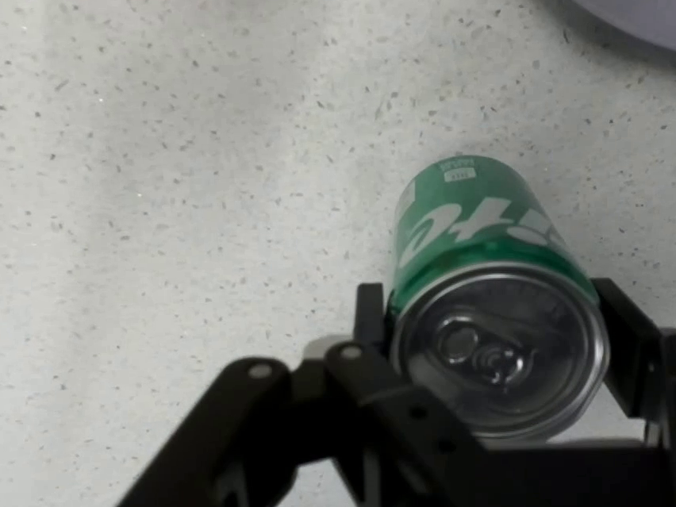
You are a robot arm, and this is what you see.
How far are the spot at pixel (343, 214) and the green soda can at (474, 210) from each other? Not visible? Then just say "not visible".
3.5 inches.
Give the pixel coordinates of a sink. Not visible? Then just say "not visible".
not visible
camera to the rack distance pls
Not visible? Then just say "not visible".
not visible
